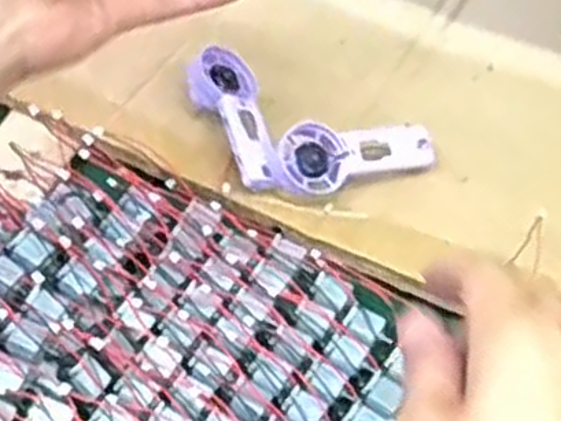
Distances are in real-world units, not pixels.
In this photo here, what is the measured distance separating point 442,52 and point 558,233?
0.516 feet

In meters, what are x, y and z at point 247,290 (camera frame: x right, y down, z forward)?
(-0.017, 0.041, 0.495)

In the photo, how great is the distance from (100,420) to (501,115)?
311 mm

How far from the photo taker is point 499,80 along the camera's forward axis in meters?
0.621

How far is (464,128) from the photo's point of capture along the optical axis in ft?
1.926

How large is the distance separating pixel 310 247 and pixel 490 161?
0.424ft

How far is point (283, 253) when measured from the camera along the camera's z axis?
51.1 centimetres

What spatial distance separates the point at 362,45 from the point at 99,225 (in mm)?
228

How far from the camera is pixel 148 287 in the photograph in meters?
0.480

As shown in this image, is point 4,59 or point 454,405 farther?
point 4,59

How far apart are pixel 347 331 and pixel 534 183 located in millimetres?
155

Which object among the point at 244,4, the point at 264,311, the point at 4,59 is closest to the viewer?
the point at 4,59

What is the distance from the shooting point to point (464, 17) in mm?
662

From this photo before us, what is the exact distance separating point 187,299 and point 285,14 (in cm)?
23.0

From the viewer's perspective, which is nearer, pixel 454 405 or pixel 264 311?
pixel 454 405

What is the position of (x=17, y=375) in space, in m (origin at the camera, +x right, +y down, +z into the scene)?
(-0.124, 0.077, 0.440)

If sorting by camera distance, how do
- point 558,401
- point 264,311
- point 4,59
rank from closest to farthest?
1. point 558,401
2. point 4,59
3. point 264,311

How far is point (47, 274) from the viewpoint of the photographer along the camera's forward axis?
47.1 cm

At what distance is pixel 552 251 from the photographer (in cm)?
52.6

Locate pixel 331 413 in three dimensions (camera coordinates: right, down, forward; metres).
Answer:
(0.024, 0.097, 0.456)

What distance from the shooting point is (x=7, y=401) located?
0.432m

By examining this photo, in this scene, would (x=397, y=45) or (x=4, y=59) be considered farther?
(x=397, y=45)

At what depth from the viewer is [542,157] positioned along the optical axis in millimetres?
579
